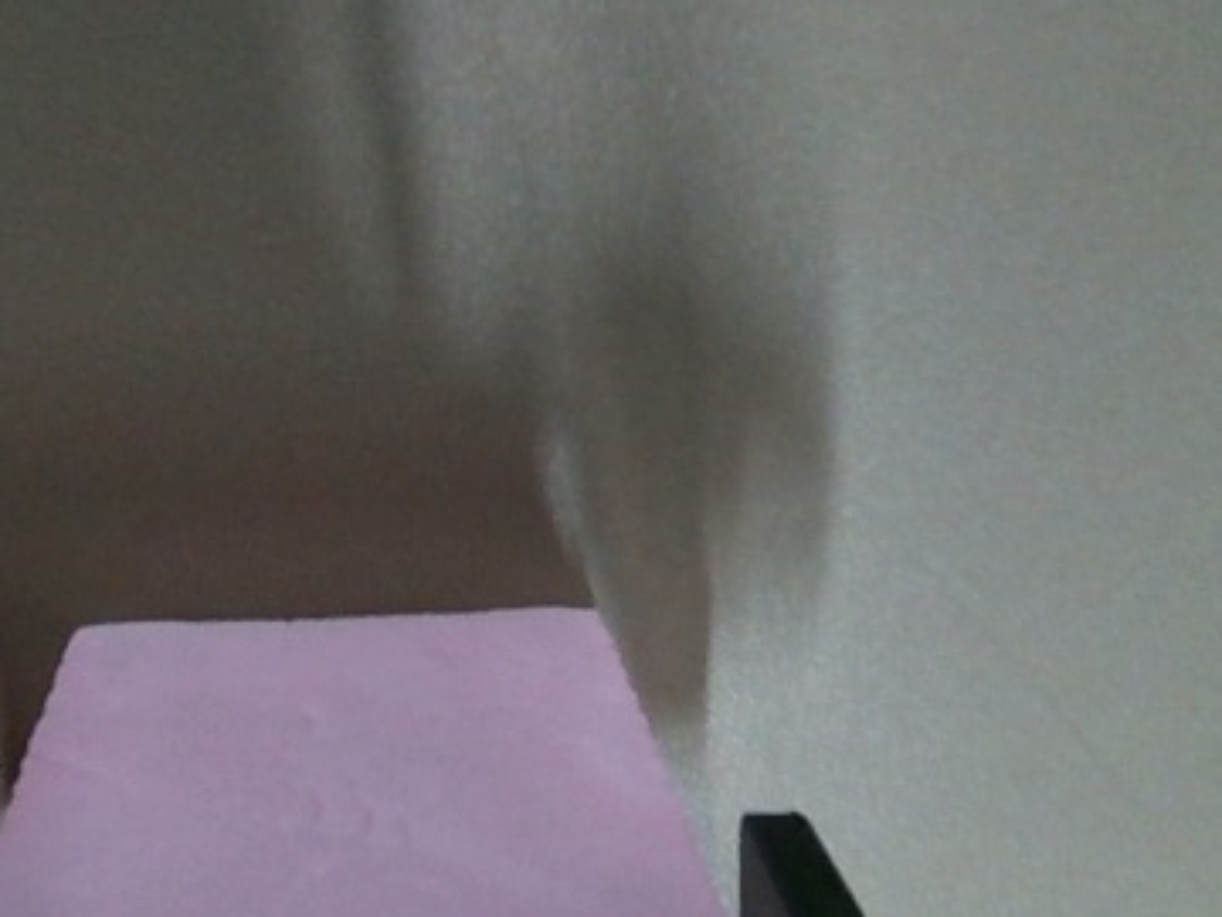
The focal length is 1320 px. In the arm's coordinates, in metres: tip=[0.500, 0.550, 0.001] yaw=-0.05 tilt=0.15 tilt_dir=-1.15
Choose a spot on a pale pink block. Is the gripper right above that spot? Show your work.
Pale pink block: pixel (341, 891)
Going straight down, the gripper lands at: (355, 814)
Gap right in the picture ≈ -0.001 m
Gap up in the picture ≈ 0.026 m (measured parallel to the ground, though from here the point appears below the landing spot)
Picture right, in the arm's axes = (cos(yaw), sin(yaw)) = (cos(-0.05), sin(-0.05)) = (0.999, -0.050)
Picture up, in the arm's axes = (-sin(yaw), cos(yaw)) = (0.050, 0.999)
Move = gap right × picture right + gap up × picture up = -0.001 × (0.999, -0.050) + 0.026 × (0.050, 0.999) = (0.000, 0.026) m
Goal = tip + move = (0.500, 0.550) + (0.000, 0.026) = (0.500, 0.576) m
Distance to move = √(0.000² + 0.026²) = 0.026 m
Lined up (within 0.02 m)? 0.026 ≥ 0.02, so no
